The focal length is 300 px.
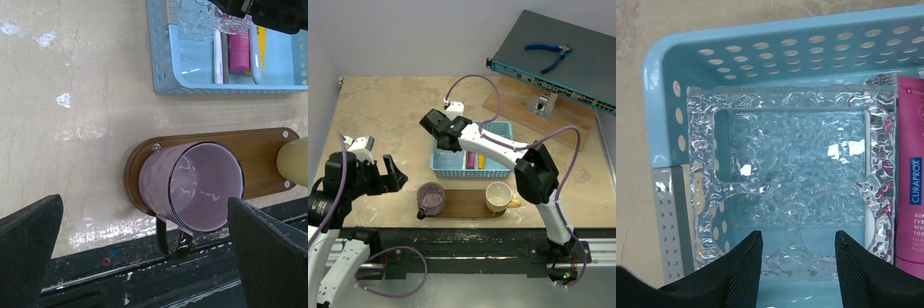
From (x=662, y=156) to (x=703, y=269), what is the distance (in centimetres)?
7.9

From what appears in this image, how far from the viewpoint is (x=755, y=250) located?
4.76 inches

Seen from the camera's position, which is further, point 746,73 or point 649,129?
point 746,73

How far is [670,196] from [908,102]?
0.16m

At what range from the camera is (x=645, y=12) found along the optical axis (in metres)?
0.25

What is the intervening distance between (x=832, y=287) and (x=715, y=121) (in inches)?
6.22

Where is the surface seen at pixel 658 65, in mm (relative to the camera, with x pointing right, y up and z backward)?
(-54, 43, -156)

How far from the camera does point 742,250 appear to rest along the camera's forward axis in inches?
4.43

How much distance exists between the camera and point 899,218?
20.3cm

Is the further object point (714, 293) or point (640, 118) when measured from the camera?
point (640, 118)

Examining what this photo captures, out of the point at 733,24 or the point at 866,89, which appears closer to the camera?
the point at 866,89

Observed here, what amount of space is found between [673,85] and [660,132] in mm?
26

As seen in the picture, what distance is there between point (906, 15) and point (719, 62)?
10.5 centimetres

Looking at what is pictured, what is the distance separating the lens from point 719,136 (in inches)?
6.24

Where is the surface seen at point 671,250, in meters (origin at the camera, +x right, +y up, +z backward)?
(-0.049, -0.049, -0.157)

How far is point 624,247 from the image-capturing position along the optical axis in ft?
0.83

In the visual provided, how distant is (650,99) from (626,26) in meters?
0.13

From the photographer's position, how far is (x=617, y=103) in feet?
0.82

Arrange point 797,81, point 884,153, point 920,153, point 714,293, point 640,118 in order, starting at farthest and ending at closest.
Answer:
point 640,118 → point 797,81 → point 920,153 → point 884,153 → point 714,293

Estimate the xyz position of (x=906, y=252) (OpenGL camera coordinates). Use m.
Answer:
(0.094, -0.067, -0.196)

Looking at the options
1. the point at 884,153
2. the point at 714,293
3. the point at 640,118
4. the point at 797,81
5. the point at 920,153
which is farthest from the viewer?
the point at 640,118

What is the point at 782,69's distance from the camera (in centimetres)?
20.4

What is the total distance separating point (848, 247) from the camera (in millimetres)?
110
